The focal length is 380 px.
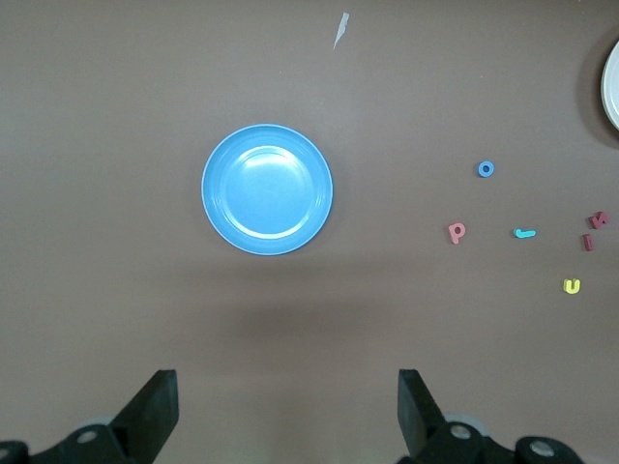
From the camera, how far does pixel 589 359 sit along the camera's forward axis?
2.141 ft

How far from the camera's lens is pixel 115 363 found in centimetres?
62.4

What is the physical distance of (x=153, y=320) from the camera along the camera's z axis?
615mm

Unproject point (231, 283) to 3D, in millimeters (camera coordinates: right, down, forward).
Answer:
(-132, 77, 611)

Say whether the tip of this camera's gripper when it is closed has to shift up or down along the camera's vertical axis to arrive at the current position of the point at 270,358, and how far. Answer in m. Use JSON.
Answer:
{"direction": "down", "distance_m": 0.144}

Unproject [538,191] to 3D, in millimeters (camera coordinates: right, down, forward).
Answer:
(368, -72, 607)

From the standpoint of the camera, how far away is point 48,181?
578mm

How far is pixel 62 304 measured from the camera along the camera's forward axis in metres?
0.606

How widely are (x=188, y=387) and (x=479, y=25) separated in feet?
2.448

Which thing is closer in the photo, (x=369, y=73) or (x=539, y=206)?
(x=369, y=73)

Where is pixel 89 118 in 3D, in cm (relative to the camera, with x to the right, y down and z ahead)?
(-34.0, -18.0, 56.7)

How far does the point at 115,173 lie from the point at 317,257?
0.343 m

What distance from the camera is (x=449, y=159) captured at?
59.5 centimetres

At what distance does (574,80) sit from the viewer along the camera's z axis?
58.3 cm

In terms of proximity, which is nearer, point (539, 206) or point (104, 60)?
point (104, 60)

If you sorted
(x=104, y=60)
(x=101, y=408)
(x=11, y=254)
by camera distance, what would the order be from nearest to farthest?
(x=104, y=60) → (x=11, y=254) → (x=101, y=408)

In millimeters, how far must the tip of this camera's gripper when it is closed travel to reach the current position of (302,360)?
492

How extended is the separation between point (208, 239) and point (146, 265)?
0.360ft

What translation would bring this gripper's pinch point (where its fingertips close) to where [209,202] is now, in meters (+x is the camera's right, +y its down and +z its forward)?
(-0.146, -0.113, 0.405)

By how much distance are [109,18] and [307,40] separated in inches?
11.49

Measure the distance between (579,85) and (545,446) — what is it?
0.675 m

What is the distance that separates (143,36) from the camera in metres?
0.552

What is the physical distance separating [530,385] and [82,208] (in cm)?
81.0

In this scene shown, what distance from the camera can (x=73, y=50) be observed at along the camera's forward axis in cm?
55.2

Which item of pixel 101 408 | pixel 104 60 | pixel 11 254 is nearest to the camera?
pixel 104 60

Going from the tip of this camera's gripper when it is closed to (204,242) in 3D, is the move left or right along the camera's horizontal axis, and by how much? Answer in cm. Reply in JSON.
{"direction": "left", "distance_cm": 16.3}

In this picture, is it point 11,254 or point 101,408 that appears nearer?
point 11,254
